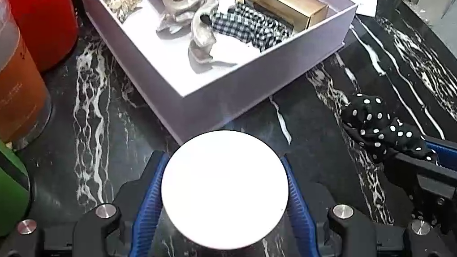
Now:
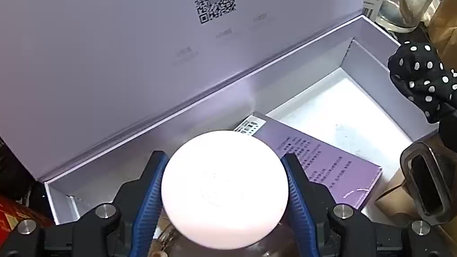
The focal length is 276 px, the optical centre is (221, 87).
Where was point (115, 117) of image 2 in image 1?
out of view
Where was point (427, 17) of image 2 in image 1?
out of view
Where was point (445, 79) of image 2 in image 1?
moved
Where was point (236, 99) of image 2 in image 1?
out of view
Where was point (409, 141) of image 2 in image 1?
out of view
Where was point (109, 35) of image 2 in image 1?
out of view
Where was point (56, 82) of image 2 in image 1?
out of view
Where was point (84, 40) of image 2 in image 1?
out of view
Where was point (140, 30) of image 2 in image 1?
out of view
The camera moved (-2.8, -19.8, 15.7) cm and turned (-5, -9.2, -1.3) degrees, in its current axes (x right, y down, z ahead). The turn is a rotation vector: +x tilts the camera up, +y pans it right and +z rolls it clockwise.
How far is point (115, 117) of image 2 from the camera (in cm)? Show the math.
Match in image 1: out of view, so can't triangulate
Estimated depth ≈ 11.3 cm
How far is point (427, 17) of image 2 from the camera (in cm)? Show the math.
Match in image 1: out of view, so can't triangulate
Estimated depth ≈ 23.4 cm
